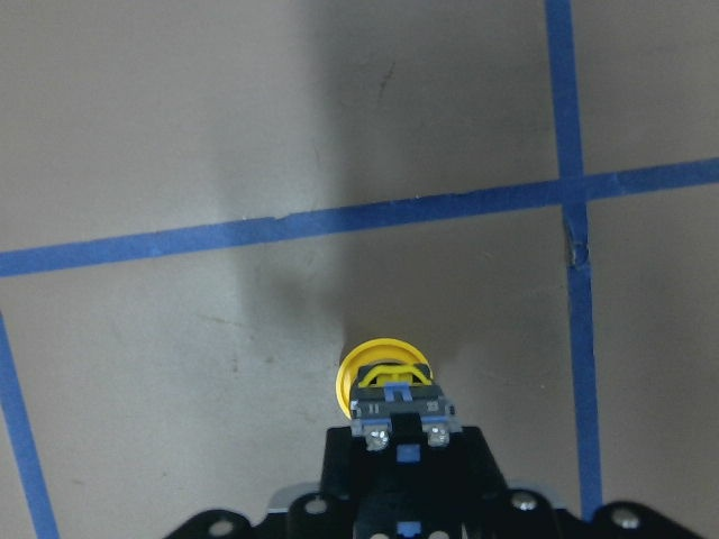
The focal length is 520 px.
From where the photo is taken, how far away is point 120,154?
207 millimetres

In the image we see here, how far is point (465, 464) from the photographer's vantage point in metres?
0.136

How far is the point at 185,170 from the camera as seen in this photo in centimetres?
21.0

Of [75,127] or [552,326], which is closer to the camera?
[75,127]

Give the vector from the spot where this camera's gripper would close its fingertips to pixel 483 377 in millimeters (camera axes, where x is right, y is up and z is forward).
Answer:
(42, 9, 74)

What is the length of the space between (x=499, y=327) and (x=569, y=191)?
66mm

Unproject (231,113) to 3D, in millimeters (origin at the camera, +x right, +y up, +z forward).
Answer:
(-53, 62, 207)

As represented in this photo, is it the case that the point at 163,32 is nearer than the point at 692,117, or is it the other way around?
the point at 163,32

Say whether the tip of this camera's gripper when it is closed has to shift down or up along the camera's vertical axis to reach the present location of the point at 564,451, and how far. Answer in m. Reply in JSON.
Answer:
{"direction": "down", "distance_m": 0.028}

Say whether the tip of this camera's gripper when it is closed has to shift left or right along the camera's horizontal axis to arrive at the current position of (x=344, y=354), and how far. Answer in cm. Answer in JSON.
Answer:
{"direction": "left", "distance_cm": 2.1}

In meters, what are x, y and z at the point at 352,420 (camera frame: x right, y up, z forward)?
(-0.003, -0.042, 0.143)

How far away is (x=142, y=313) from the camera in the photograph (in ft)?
0.717

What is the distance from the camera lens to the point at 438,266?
22.4 centimetres

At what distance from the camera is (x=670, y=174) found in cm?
22.4

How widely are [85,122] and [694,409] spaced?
0.296 m

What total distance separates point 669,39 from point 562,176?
7.0 centimetres

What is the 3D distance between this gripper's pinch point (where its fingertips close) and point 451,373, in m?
0.078

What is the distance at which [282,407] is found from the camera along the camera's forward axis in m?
0.231

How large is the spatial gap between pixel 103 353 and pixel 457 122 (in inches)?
6.98

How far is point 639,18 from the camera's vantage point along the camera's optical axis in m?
0.211

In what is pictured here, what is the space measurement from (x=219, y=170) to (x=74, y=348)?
98 millimetres

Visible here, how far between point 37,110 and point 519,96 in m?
0.192

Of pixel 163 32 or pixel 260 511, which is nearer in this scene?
pixel 163 32

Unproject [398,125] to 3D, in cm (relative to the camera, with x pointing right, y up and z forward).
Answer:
(1.4, 5.9, 21.3)

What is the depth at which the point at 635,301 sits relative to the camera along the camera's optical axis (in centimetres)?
23.3
